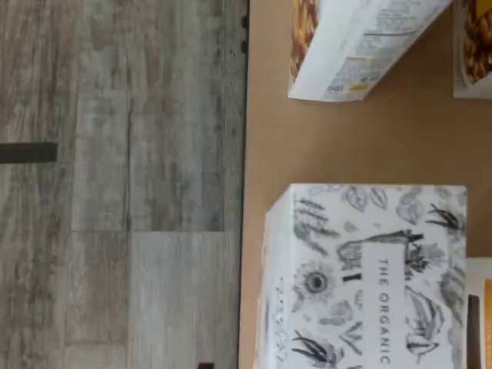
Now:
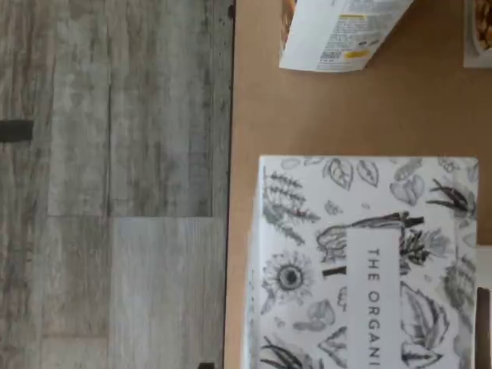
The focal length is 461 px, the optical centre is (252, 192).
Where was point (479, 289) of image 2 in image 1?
[470, 295]
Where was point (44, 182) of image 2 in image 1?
[68, 200]
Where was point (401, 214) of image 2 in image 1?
[405, 231]
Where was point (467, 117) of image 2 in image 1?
[457, 142]
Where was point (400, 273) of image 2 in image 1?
[405, 278]
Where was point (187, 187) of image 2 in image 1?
[200, 205]
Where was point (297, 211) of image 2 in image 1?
[322, 228]
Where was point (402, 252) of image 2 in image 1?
[406, 262]
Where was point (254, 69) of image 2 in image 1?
[265, 99]
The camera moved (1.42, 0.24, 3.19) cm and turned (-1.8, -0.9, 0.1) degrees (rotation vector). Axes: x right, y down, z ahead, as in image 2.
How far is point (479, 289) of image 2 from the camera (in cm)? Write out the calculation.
Match in image 1: (470, 295)
Lens distortion: small
Corrected for the turn = (470, 295) rotated by (1.8, 0.9, -0.1) degrees = (478, 280)
Shift in y = 280 - 289 = -9 px, too small to triangulate
Estimated depth: about 27.5 cm
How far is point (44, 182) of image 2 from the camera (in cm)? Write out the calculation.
Match in image 1: (68, 200)
Lens distortion: small
Corrected for the turn = (68, 200) rotated by (1.8, 0.9, -0.1) degrees = (76, 186)
Shift in x = 76 - 44 = 32 px
Pixels from centre = 76 - 252 = -176 px
Depth = (focal length * move right - pixels from centre * move ahead) / shift = (461 * 1.42 - (-176) * 3.19) / 32 = (654.62 - (-561.44)) / 32 = 1216.06 / 32 = 38.0 cm
